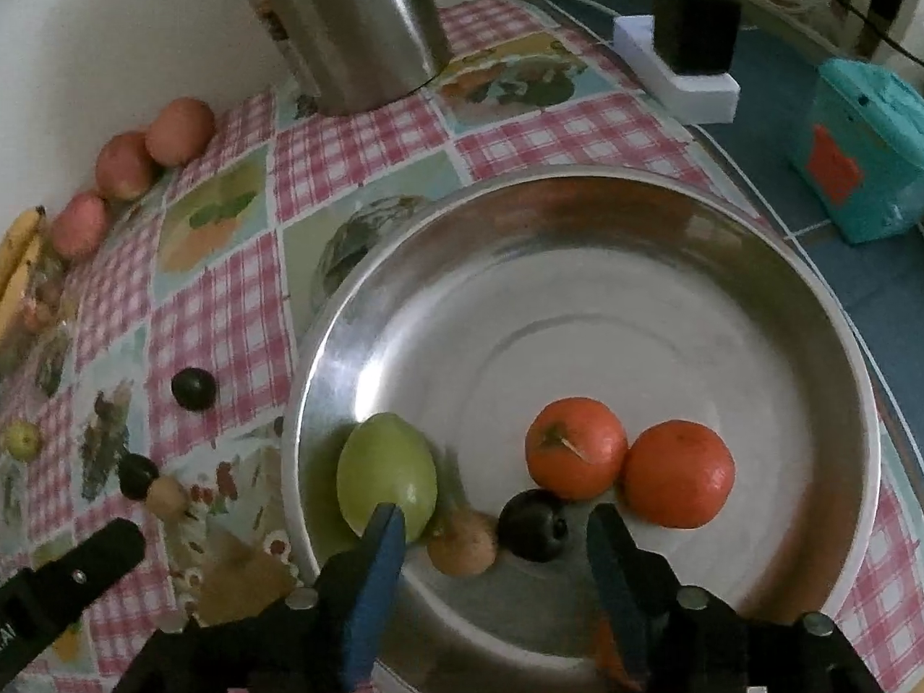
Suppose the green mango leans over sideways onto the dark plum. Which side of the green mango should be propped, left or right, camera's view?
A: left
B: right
B: right
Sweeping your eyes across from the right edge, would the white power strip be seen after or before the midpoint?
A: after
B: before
B: before
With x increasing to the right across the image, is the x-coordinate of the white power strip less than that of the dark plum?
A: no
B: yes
A: no
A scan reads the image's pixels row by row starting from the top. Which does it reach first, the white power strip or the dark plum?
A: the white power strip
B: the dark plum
A: the white power strip
